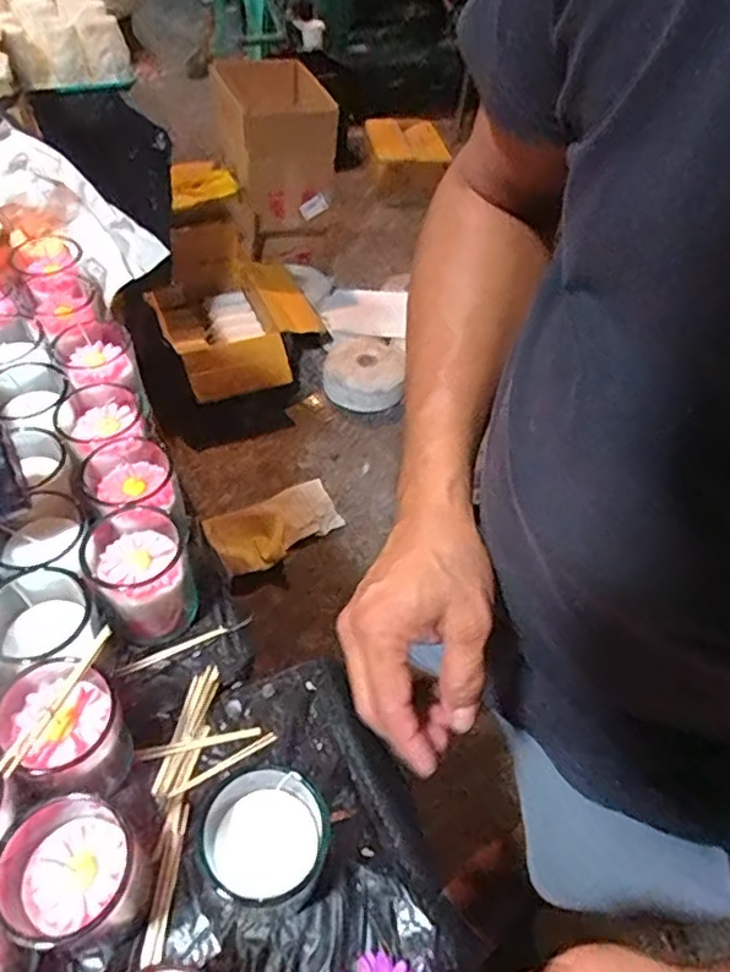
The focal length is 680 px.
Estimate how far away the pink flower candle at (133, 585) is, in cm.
53.1
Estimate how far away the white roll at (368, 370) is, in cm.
184.1
